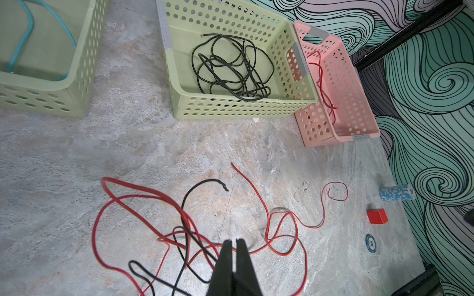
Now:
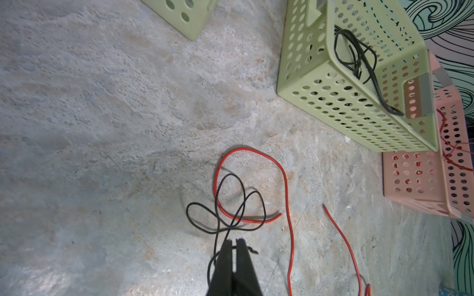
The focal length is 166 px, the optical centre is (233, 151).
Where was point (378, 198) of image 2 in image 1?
[300, 150]
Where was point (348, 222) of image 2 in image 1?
[275, 182]
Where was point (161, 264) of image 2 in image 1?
[120, 283]
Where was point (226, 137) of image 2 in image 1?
[141, 173]
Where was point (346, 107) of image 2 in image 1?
[227, 107]
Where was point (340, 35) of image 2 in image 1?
[222, 38]
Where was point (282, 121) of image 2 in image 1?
[189, 137]
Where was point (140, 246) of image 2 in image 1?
[99, 279]
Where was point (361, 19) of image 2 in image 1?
[228, 22]
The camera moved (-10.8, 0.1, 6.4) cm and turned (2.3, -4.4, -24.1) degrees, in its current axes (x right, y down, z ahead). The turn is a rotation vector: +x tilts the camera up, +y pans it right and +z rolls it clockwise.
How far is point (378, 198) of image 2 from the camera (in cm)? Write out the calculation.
In image 1: (300, 150)
Lens distortion: small
Corrected for the turn = (300, 150) rotated by (-2.3, 4.4, 24.1) degrees = (308, 188)
Parallax in x = 308 - 378 = -70 px
Pixels from centre = 308 - 233 = 75 px
Depth = (focal length * move right - pixels from centre * move ahead) / parallax = (166 * (-10.8) - 75 * 6.4) / (-70) = (-1792.8 - 480) / (-70) = -2272.8 / (-70) = 32.5 cm
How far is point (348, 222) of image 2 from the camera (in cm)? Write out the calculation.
In image 1: (275, 182)
Lens distortion: small
Corrected for the turn = (275, 182) rotated by (-2.3, 4.4, 24.1) degrees = (271, 207)
Parallax in x = 271 - 348 = -77 px
Pixels from centre = 271 - 233 = 38 px
Depth = (focal length * move right - pixels from centre * move ahead) / parallax = (166 * (-10.8) - 38 * 6.4) / (-77) = (-1792.8 - 243.2) / (-77) = -2036 / (-77) = 26.4 cm
